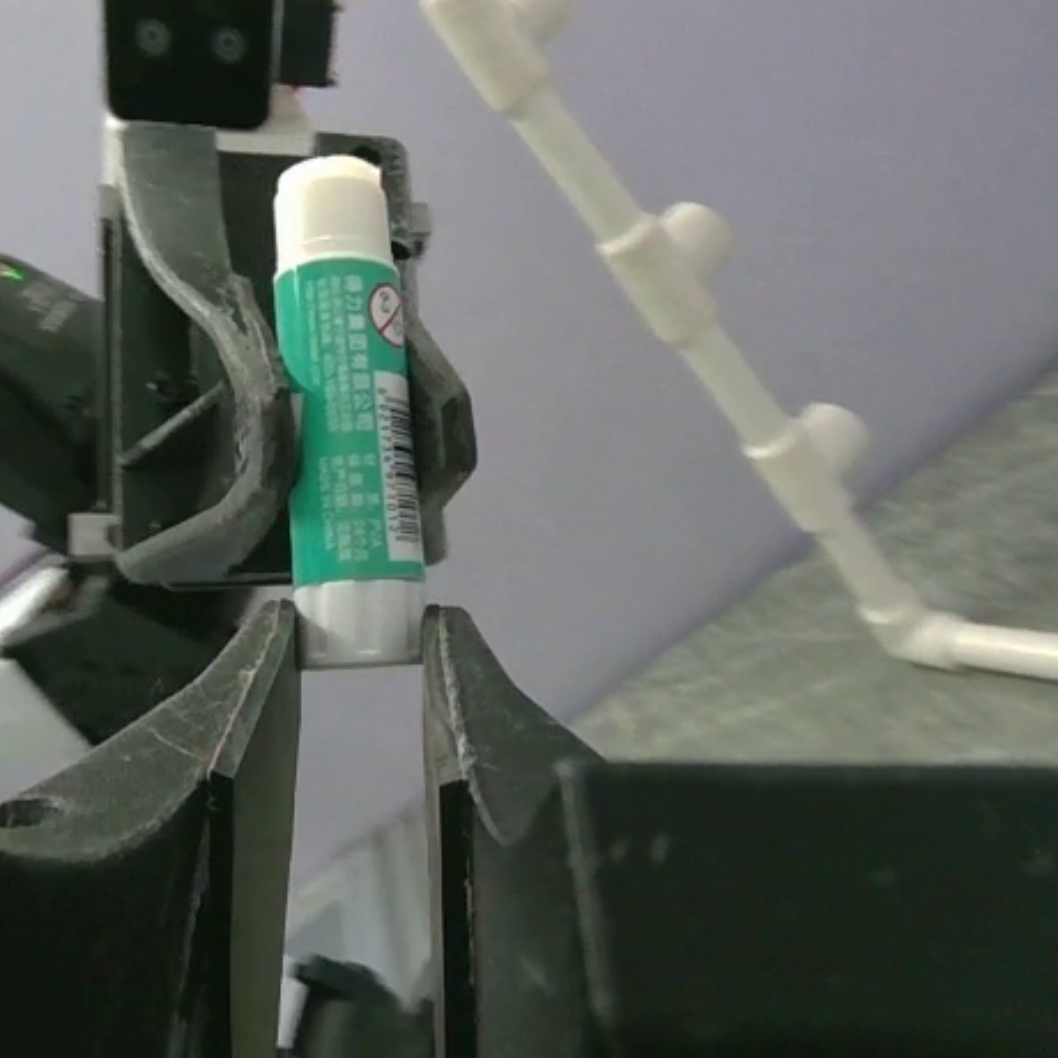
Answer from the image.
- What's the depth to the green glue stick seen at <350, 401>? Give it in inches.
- It's roughly 5.6 inches from the lens.
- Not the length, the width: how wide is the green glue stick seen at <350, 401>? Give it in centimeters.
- Looks like 1.6 centimeters.
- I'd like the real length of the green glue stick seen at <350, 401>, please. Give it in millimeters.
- Looks like 78 millimeters.
